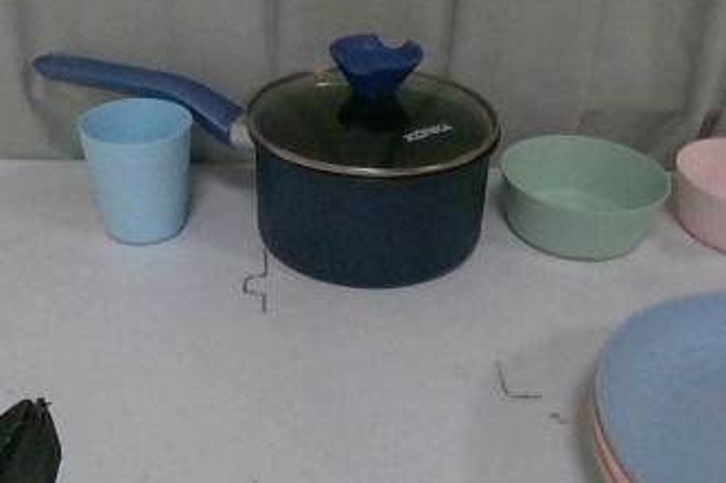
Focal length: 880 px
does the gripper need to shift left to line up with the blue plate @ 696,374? no
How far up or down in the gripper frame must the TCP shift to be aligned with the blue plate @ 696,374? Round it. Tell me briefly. Shift 24 cm down.
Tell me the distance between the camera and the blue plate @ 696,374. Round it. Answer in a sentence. The z-distance from the camera to the blue plate @ 696,374 is 48 cm.
